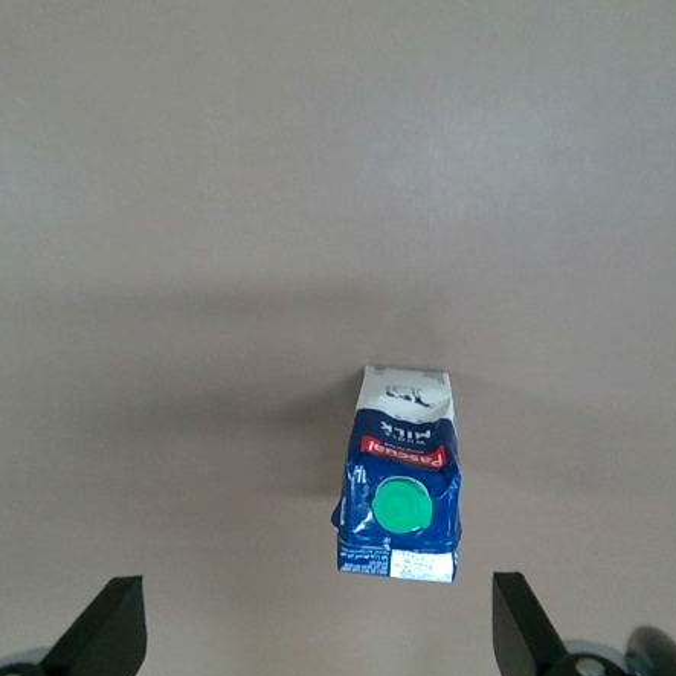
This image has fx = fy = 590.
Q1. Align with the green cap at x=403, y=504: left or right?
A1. The answer is right.

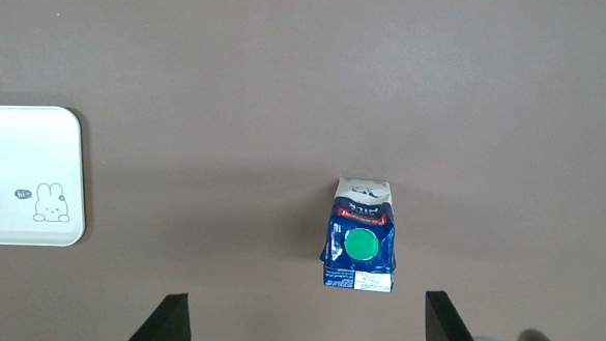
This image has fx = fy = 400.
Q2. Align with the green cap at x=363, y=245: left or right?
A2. The answer is right.

